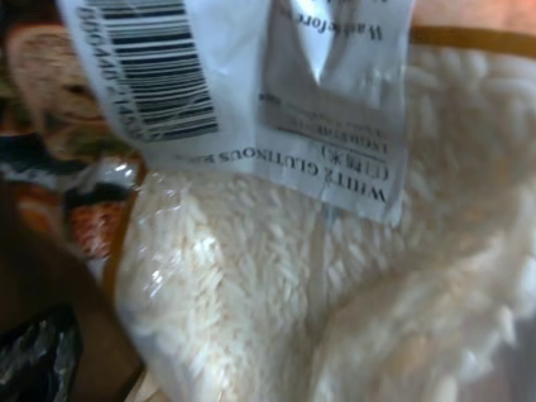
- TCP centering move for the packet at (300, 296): 0.1cm right / 1.5cm up
